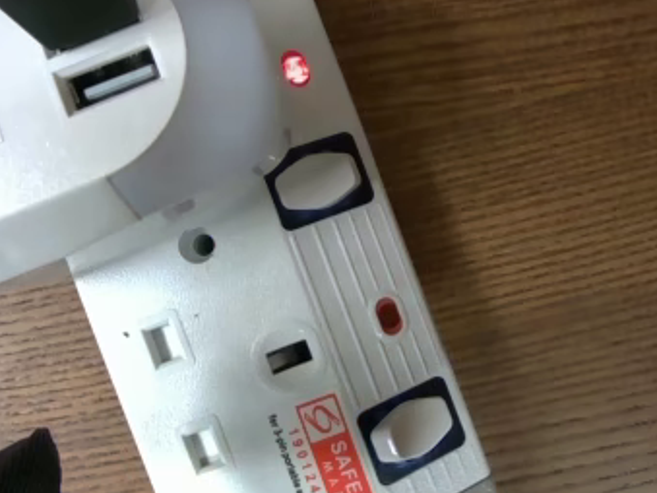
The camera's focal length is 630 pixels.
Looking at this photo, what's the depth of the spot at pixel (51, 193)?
The depth at the spot at pixel (51, 193) is 9.3 cm.

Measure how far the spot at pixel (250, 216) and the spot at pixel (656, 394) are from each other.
Measured in 3D, the distance from the spot at pixel (250, 216) to the spot at pixel (656, 394) is 10.4 cm.

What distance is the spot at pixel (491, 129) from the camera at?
Seen from the camera, the spot at pixel (491, 129) lies at a depth of 14.7 cm.

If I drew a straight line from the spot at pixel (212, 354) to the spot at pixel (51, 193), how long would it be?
The actual distance between the spot at pixel (212, 354) and the spot at pixel (51, 193) is close to 4.7 cm.

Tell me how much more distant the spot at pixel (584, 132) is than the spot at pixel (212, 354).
How much farther the spot at pixel (584, 132) is than the spot at pixel (212, 354) from the camera: 2.1 cm.

